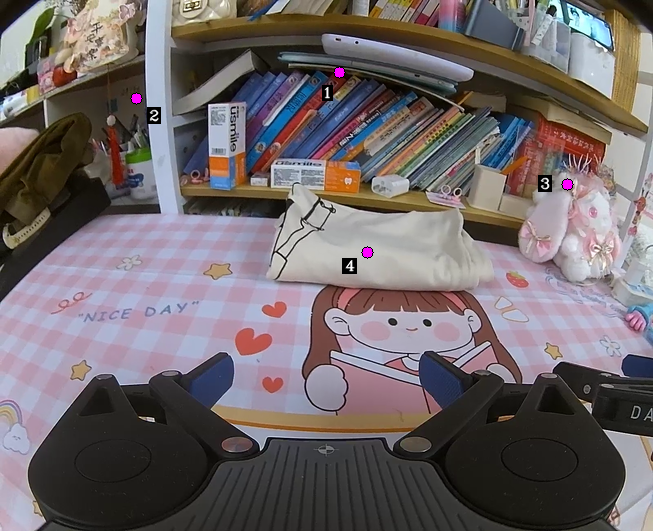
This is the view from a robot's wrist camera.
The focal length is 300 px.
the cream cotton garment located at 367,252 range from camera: 31.4 centimeters
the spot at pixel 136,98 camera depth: 58.1 centimeters
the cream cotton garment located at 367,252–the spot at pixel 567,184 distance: 38.4 centimeters
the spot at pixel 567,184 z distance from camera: 37.1 centimeters
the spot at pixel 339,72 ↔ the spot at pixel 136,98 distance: 56.9 centimeters
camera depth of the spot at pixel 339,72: 41.8 centimeters
